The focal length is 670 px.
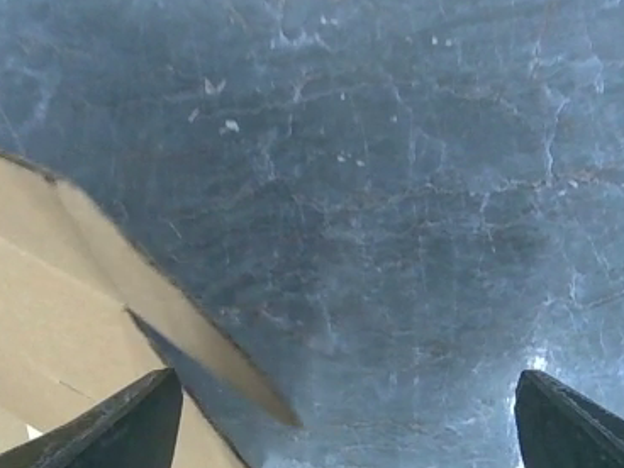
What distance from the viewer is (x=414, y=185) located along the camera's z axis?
0.346 m

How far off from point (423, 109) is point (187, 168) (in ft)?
0.437

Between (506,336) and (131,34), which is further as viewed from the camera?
(131,34)

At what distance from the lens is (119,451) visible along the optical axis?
111mm

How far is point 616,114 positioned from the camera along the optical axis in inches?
12.77

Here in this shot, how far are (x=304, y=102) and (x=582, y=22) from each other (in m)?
0.147

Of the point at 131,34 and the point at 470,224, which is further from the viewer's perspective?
the point at 131,34

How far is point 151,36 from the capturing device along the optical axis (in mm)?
388

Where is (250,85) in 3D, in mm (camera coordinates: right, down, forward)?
(-33, -80, 372)

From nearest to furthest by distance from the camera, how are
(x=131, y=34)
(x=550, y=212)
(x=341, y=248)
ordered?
1. (x=550, y=212)
2. (x=341, y=248)
3. (x=131, y=34)

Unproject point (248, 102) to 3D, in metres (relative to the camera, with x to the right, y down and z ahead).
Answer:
(-0.034, -0.071, 0.371)

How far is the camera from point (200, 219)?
374mm

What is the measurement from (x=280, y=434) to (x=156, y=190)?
0.152 m

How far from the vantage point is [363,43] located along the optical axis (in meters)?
0.358

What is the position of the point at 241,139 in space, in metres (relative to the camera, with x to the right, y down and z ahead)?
(-0.038, -0.051, 0.371)

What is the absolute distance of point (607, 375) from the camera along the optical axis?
12.46 inches

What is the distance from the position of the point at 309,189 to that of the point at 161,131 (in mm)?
92

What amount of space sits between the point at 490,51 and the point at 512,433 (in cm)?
19.5

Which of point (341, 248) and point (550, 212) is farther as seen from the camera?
point (341, 248)

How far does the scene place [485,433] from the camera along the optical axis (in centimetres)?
32.9

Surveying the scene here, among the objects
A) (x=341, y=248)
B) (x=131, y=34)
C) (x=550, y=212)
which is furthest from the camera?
(x=131, y=34)

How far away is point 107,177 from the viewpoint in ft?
1.275

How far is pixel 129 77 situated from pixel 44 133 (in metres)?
0.061
